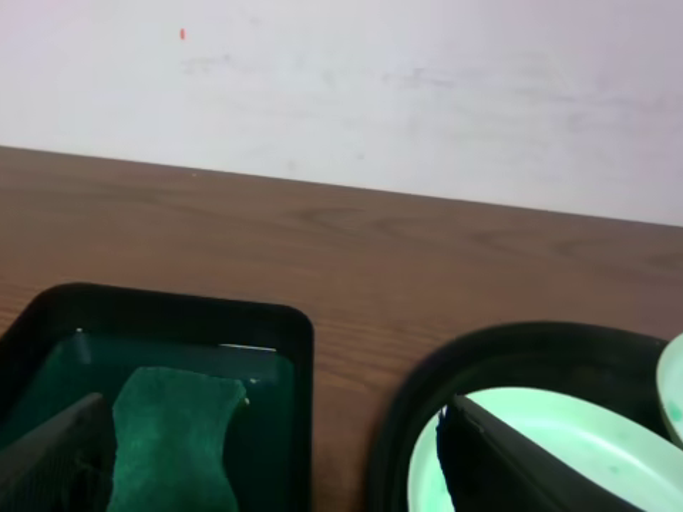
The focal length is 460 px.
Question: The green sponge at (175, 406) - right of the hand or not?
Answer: no

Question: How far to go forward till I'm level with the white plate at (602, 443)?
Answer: 12.7 centimetres forward.

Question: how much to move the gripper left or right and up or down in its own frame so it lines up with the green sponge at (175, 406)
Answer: Go 5.6 centimetres left and 11.2 centimetres down.

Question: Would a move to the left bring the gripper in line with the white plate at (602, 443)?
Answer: no

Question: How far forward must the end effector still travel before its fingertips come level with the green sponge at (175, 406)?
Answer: Around 11.9 centimetres to go.

